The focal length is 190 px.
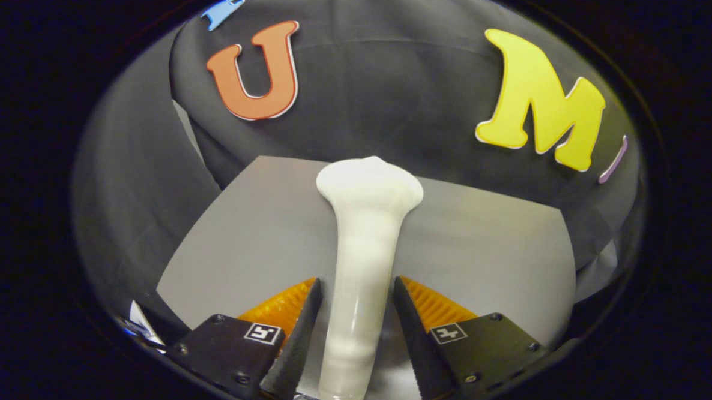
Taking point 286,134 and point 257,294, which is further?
point 286,134

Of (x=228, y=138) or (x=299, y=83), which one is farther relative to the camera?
(x=228, y=138)

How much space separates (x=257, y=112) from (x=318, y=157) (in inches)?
8.18

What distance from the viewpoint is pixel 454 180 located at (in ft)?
1.303

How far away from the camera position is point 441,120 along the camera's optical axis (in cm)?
31.0

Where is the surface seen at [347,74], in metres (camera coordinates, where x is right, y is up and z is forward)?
(-0.018, 0.270, 0.286)

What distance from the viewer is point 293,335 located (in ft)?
0.196

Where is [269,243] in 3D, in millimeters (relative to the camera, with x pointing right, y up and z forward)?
(-76, -43, 154)

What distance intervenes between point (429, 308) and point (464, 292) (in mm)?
59

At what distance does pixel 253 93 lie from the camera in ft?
1.094

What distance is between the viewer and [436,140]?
1.132 ft

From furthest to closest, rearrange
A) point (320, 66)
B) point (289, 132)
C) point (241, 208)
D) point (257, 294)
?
point (289, 132), point (320, 66), point (241, 208), point (257, 294)

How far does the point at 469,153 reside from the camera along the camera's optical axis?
1.106ft

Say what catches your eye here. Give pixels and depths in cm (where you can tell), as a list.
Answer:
- garment steamer (364, 249)
- grey board (481, 244)
- wall cloth (385, 100): 31.5 cm

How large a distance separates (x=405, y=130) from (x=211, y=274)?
0.400 meters

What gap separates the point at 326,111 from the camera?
358 mm

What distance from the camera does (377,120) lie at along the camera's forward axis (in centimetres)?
35.4

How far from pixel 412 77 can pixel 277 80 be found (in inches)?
10.75
